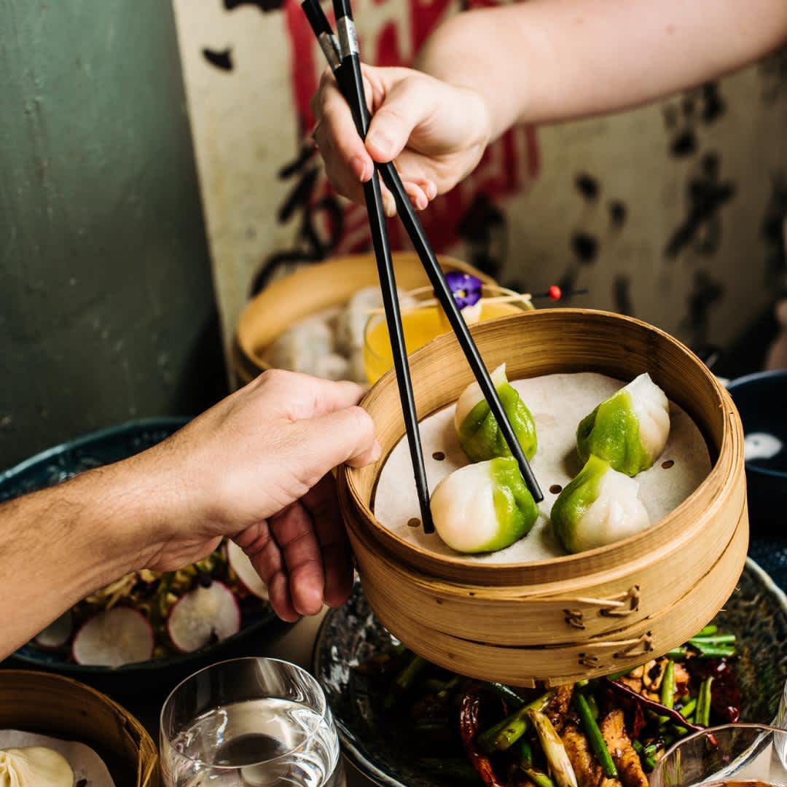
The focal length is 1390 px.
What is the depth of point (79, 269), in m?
1.028
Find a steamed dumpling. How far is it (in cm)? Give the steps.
Location: (483, 507)
Edges: (434, 523), (529, 492)
Apparent size = √((529 − 434)² + (523 − 492)²) = 100 px
True size ≈ 4.6 cm
Distance = focal length × true size ÷ apparent size = 1390 × 4.6 ÷ 100 = 63.9 cm
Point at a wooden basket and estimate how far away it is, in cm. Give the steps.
Location: (574, 586)
Edges: (411, 646), (722, 388)
Apparent size = √((722 − 411)² + (646 − 388)²) = 404 px
True size ≈ 18.0 cm
Distance = focal length × true size ÷ apparent size = 1390 × 18.0 ÷ 404 = 61.9 cm
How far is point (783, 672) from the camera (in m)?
0.708
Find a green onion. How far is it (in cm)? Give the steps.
Location: (594, 735)
Edges: (576, 691), (613, 778)
Apparent size = √((613 − 576)² + (778 − 691)²) = 95 px
True size ≈ 4.7 cm
Distance = focal length × true size ÷ apparent size = 1390 × 4.7 ÷ 95 = 68.8 cm
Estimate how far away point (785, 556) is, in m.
0.793
